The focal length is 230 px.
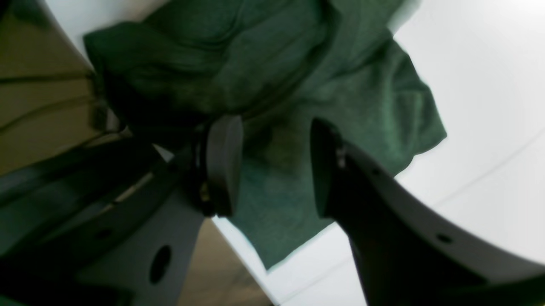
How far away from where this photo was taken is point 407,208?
6.1 cm

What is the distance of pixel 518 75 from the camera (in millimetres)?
237

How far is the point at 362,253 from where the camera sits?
7.8cm

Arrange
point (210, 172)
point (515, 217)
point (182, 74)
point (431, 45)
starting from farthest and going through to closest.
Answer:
point (515, 217)
point (431, 45)
point (182, 74)
point (210, 172)

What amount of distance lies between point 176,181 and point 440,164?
27.1 cm

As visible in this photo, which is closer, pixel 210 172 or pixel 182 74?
pixel 210 172

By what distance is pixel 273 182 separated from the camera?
0.566 feet

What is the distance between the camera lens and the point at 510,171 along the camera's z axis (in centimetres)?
26.9

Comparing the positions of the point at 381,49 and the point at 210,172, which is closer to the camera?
the point at 210,172

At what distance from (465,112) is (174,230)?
28.7 centimetres

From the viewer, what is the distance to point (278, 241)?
0.192 metres

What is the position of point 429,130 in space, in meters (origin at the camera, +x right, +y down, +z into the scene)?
(0.121, -0.018, 0.180)

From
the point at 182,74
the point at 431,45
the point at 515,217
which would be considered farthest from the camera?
the point at 515,217

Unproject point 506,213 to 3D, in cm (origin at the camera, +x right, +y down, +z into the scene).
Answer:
(29.1, 7.5, 28.6)

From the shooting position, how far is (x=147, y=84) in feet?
0.477

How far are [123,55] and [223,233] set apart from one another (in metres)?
0.167

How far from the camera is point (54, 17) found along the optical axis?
0.164 m

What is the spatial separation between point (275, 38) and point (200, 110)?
0.065 m

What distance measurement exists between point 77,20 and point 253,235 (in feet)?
0.673

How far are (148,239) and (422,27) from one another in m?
0.258

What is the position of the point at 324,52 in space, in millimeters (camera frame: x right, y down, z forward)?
(31, -61, 142)

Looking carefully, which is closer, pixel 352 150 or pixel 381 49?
pixel 352 150

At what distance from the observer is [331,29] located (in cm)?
13.9
